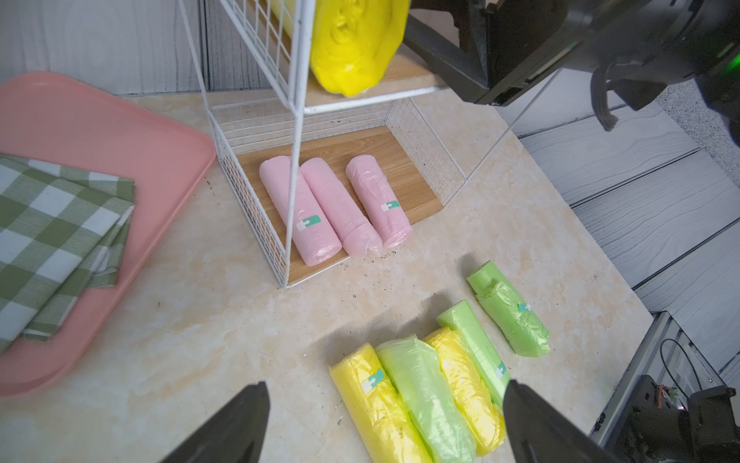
From the wrist cam's point of view, where is the yellow roll at pixel <381, 418> relative to the gripper's aim, horizontally and vertically? I need it in mm. A rough figure will do. Positive means right and down. (2, 167)
What's the approach-axis offset to the pink roll at pixel <314, 237> from the fingertips? I need it in mm. A rough figure will do. 206
The green roll at pixel <409, 359>, left of the hand or right of it? right
